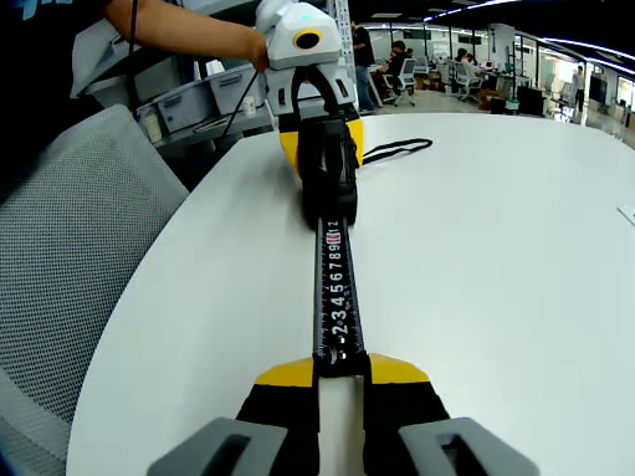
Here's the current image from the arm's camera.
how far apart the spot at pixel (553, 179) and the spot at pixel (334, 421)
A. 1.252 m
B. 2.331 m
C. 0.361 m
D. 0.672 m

C

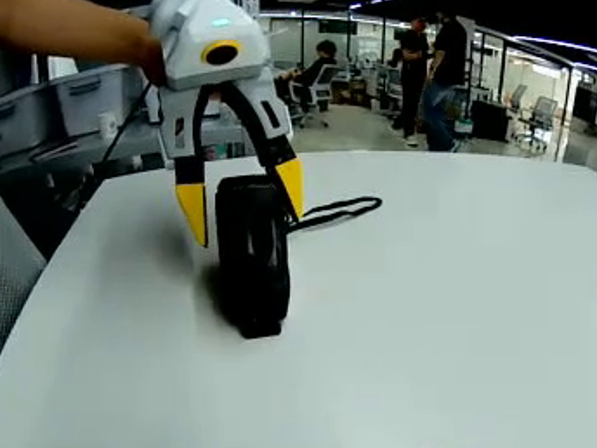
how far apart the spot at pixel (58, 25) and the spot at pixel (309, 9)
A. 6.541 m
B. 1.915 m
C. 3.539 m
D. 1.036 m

A

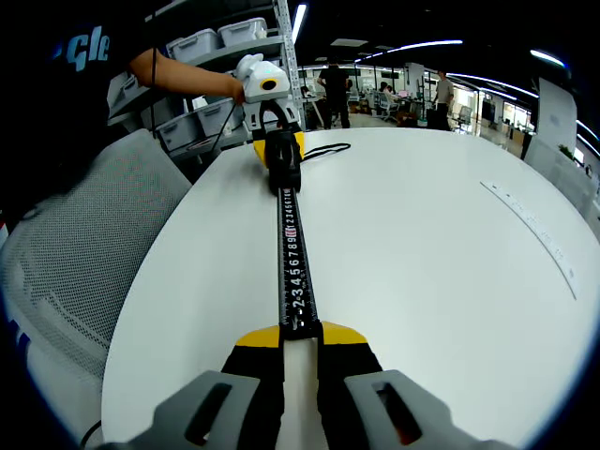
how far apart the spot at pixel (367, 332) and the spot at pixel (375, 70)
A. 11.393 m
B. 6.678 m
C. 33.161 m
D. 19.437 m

B

